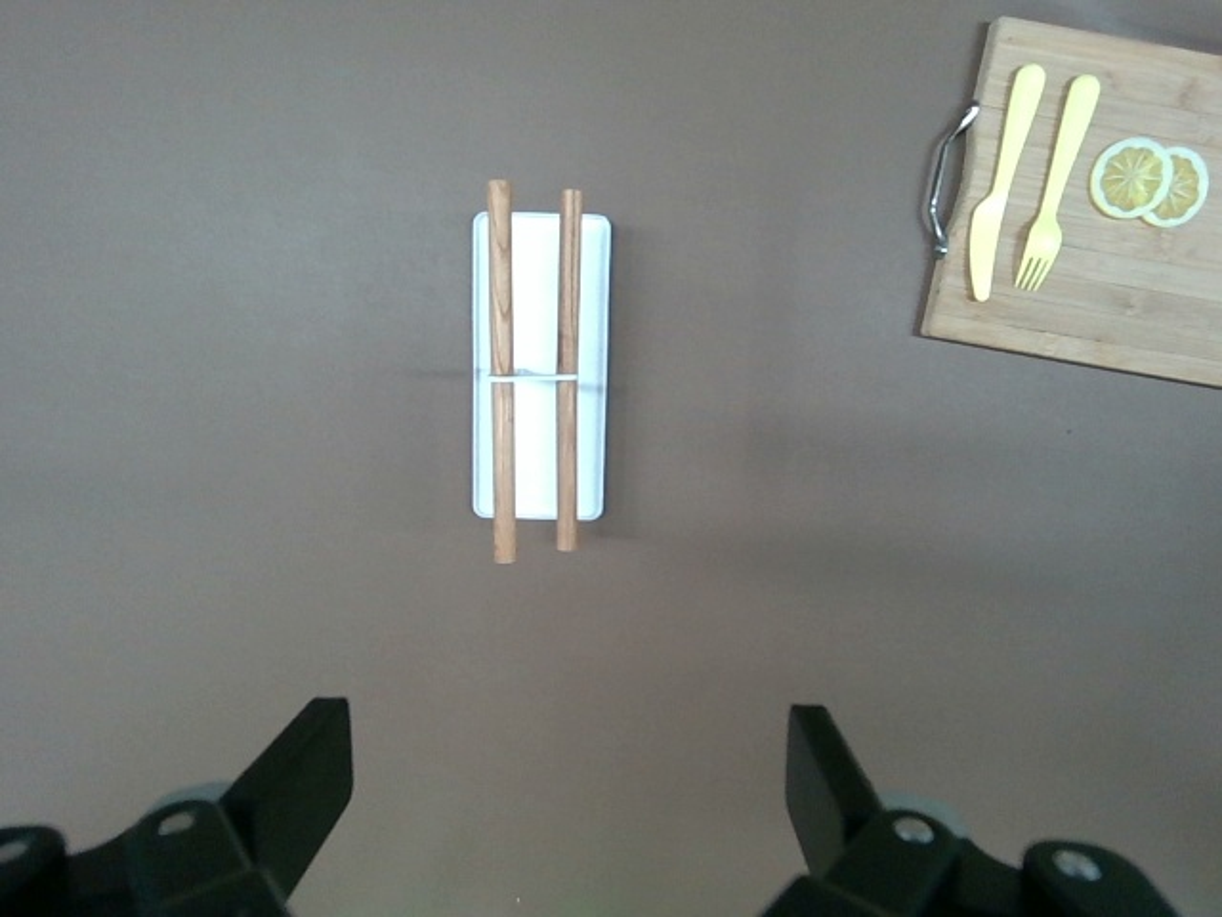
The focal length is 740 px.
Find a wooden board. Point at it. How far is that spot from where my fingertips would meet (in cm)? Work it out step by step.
Where the fingertips would meet: at (570, 746), depth ≈ 16.4 cm
Wooden board: at (1131, 295), depth ≈ 58.5 cm
Ahead = object depth - fingertip depth = 58.5 - 16.4 = 42.1 cm
Right of the fingertips ≈ 42.1 cm
Down from the fingertips ≈ -19.9 cm
Straight-line distance = √(ahead² + right² + down²) = √(42.1² + 42.1² + (-19.9)²) = 62.8 cm
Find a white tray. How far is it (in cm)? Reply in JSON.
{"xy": [537, 230], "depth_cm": 56.8}
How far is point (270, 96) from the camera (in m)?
0.557
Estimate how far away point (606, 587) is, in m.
0.626
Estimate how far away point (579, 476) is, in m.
0.596
